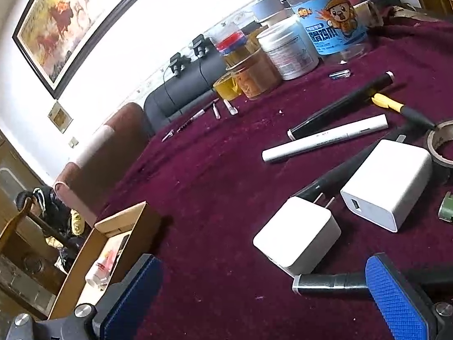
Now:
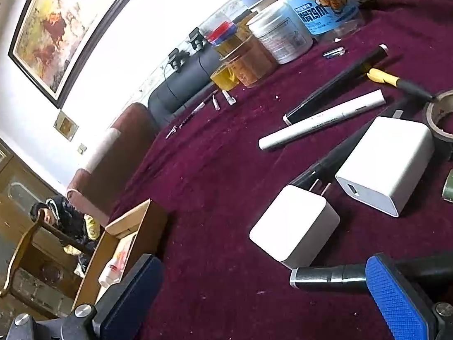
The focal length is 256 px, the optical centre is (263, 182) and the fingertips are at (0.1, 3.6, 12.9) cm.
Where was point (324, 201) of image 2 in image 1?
[329, 214]
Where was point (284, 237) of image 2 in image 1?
[289, 244]
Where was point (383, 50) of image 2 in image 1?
[389, 77]
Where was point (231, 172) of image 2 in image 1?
[230, 181]
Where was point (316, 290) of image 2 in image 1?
[316, 296]
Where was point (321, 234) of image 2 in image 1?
[324, 244]
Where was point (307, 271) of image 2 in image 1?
[310, 277]
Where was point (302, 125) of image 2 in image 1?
[306, 141]
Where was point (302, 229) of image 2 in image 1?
[307, 238]
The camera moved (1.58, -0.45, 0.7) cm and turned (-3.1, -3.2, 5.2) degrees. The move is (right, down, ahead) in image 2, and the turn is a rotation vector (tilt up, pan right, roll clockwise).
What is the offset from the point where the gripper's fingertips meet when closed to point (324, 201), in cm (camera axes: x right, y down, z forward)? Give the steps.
Same point in image 1: (329, 214)
Lens distortion: small
Without the rotation = (329, 214) rotated by (3.1, 3.2, -5.2) degrees = (346, 194)
Parallax in x = 346 - 324 = 22 px
Pixels from centre = 346 - 263 = 83 px
Depth = (focal length · move right - pixels from centre · move ahead) / parallax = (256 · 1.58 - 83 · 0.7) / 22 = (404.48 - 58.1) / 22 = 346.38 / 22 = 15.7 cm
Right of the camera ≈ 3.9 cm
Down from the camera ≈ 1.2 cm
Offset = (right, down, depth) - fingertips = (3.9, 1.2, 15.7) - (0.1, 3.6, 12.9) = (3.8, -2.4, 2.8) cm
Between the fingers? no
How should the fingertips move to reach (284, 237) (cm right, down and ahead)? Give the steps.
Same point in image 1: (289, 244)
Lens distortion: small
Without the rotation = (289, 244) rotated by (3.1, 3.2, -5.2) degrees = (308, 227)
Parallax in x = 308 - 284 = 24 px
Pixels from centre = 308 - 263 = 45 px
Depth = (focal length · move right - pixels from centre · move ahead) / parallax = (256 · 1.58 - 45 · 0.7) / 24 = (404.48 - 31.5) / 24 = 372.98 / 24 = 15.5 cm
Right of the camera = (x - centre x) · depth / focal length = (284 - 263) · 15.5 / 256 = 1.3 cm
Down from the camera = (y - centre y) · depth / focal length = (237 - 182) · 15.5 / 256 = 3.3 cm
Offset = (right, down, depth) - fingertips = (1.3, 3.3, 15.5) - (0.1, 3.6, 12.9) = (1.2, -0.3, 2.6) cm
Between the fingers? no
